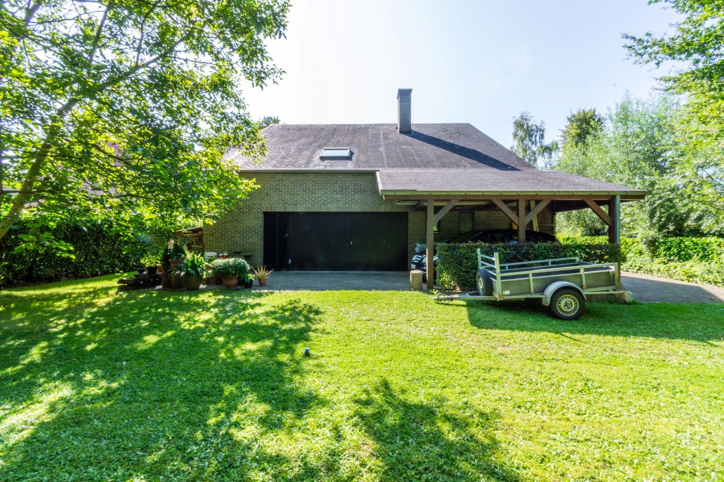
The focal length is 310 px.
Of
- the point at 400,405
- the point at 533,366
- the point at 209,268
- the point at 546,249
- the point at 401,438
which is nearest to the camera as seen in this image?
the point at 401,438

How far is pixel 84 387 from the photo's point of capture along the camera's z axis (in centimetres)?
311

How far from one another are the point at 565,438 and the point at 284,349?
3115mm

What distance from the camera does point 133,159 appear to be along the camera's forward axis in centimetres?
594

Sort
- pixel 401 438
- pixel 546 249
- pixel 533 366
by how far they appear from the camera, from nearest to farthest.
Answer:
pixel 401 438 → pixel 533 366 → pixel 546 249

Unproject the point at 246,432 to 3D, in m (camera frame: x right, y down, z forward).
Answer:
(-0.90, 1.49, 2.39)

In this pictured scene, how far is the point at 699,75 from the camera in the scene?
10.2m

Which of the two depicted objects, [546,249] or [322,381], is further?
[546,249]

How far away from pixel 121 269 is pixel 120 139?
7.27m

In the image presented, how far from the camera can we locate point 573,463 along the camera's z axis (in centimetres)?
209

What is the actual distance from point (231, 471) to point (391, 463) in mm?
1061

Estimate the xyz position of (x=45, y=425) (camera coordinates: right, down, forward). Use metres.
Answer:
(-2.58, 1.50, 2.50)

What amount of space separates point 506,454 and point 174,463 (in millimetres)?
2294

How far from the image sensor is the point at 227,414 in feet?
8.59

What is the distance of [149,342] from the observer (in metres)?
4.37

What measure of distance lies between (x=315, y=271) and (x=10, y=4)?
9344 millimetres

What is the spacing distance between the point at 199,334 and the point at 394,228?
829cm

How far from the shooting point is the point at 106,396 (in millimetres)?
2957

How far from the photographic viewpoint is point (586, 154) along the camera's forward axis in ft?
72.8

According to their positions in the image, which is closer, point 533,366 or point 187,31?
point 533,366

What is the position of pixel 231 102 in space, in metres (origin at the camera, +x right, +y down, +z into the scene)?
(-3.69, -3.89, 8.65)

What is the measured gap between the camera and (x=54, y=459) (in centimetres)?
211
